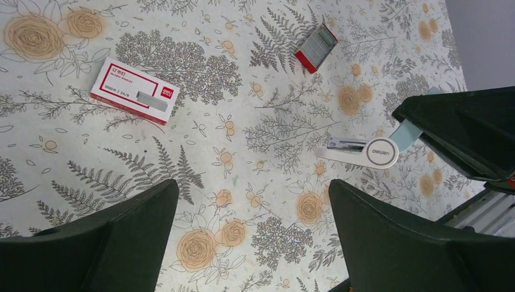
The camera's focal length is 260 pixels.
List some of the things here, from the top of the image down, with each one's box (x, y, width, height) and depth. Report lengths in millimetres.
small red box: [294, 24, 44, 50], 366 mm
red white staple box: [90, 58, 90, 67], 236 mm

